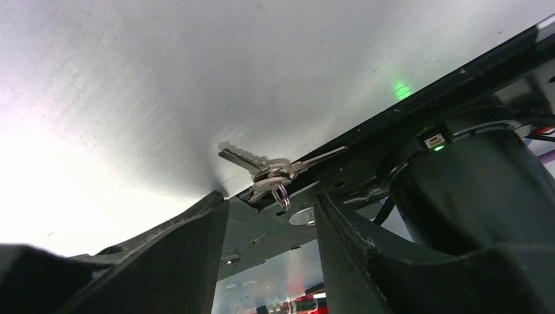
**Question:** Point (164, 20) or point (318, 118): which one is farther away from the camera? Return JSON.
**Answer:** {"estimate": "point (318, 118)"}

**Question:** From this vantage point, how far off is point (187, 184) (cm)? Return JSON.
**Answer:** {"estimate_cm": 13.5}

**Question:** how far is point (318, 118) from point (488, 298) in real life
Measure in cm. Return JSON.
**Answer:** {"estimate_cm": 8.7}

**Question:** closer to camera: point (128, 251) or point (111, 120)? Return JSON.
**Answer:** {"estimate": "point (128, 251)"}

